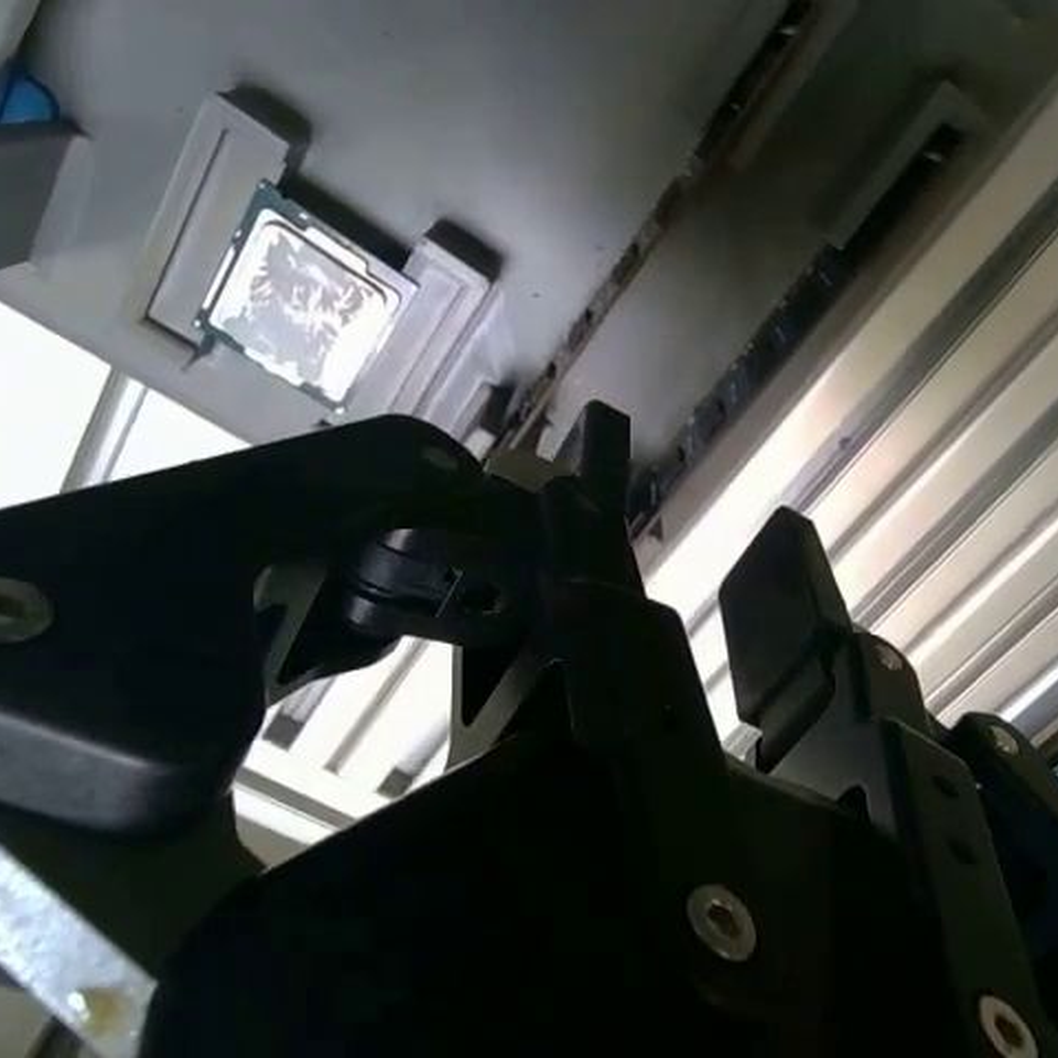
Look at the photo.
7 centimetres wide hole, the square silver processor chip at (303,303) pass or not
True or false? True.
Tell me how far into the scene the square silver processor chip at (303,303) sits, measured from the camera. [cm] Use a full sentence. From the viewpoint of this photo, the square silver processor chip at (303,303) is 18.8 centimetres away.
